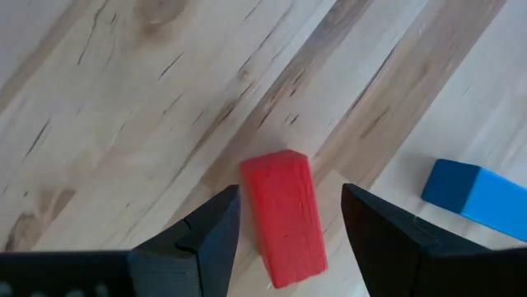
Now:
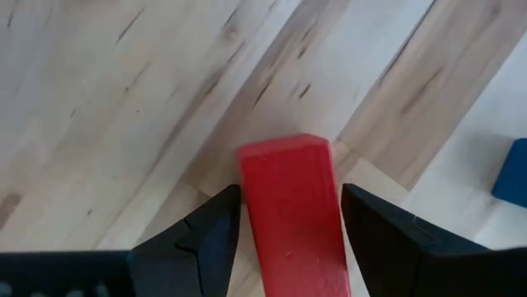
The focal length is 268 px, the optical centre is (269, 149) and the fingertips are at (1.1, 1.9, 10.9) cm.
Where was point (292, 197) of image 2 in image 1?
[286, 196]
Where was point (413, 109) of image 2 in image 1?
[369, 135]
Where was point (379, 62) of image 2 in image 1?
[346, 101]
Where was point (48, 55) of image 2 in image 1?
[108, 83]
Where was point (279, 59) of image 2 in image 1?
[277, 96]
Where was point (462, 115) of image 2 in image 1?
[402, 141]
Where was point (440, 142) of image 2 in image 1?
[386, 160]
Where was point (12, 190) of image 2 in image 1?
[69, 186]
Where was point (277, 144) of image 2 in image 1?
[275, 159]
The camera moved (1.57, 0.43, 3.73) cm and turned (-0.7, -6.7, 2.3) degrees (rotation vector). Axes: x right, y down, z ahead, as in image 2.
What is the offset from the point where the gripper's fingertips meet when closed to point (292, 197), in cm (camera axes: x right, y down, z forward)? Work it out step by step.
In image 1: (286, 196)
Lens distortion: small
With the camera's turn undone = (286, 196) rotated by (0.7, 6.7, -2.3) degrees = (320, 192)
Parallax in x = 320 - 292 = 28 px
Pixels from centre = 320 - 269 = 51 px
Depth = (focal length × move right - pixels from centre × move ahead) / parallax = (268 × 1.57 - 51 × 3.73) / 28 = (420.76 - 190.23) / 28 = 230.53 / 28 = 8.2 cm
Right of the camera = (x - centre x) × depth / focal length = (292 - 269) × 8.2 / 268 = 0.7 cm
Down from the camera = (y - centre y) × depth / focal length = (197 - 149) × 8.2 / 268 = 1.5 cm
From the fingertips = (right, down, depth) - fingertips = (0.7, 1.5, 8.2) - (1.1, 1.9, 10.9) = (-0.4, -0.4, -2.7) cm
If I closed now, would that point be between the fingertips? maybe
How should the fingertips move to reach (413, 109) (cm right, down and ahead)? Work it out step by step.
In image 1: (369, 135)
Lens distortion: small
With the camera's turn undone = (369, 135) rotated by (0.7, 6.7, -2.3) degrees = (406, 126)
Parallax in y = 126 - 109 = 17 px
Pixels from centre = 126 - 149 = -23 px
Depth = (focal length × move down - pixels from centre × move ahead) / parallax = (268 × 0.43 - (-23) × 3.73) / 17 = (115.24 - (-85.79)) / 17 = 201.03 / 17 = 11.8 cm
Right of the camera = (x - centre x) × depth / focal length = (413 - 269) × 11.8 / 268 = 6.3 cm
Down from the camera = (y - centre y) × depth / focal length = (109 - 149) × 11.8 / 268 = -1.8 cm
From the fingertips = (right, down, depth) - fingertips = (6.3, -1.8, 11.8) - (1.1, 1.9, 10.9) = (5.2, -3.7, 0.9) cm
If I closed now, would that point be between the fingertips? no
